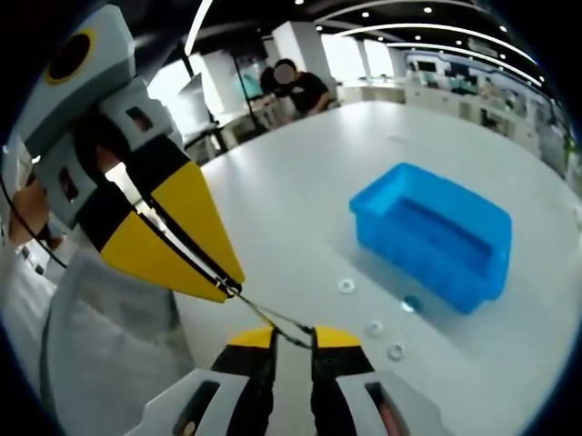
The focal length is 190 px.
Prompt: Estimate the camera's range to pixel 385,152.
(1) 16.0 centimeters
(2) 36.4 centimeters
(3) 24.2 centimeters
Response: (2) 36.4 centimeters

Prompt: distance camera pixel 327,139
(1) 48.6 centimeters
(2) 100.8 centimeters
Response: (1) 48.6 centimeters

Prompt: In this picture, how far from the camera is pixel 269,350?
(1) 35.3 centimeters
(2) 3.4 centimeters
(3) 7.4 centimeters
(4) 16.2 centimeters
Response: (3) 7.4 centimeters

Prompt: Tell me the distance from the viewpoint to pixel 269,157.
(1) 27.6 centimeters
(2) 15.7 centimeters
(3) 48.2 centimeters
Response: (3) 48.2 centimeters

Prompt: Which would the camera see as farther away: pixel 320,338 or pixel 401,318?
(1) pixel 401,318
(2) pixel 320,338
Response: (1) pixel 401,318

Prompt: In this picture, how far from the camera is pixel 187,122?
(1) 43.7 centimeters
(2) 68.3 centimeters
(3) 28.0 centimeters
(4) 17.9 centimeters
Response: (2) 68.3 centimeters

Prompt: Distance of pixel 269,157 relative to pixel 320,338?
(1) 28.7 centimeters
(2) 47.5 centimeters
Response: (2) 47.5 centimeters

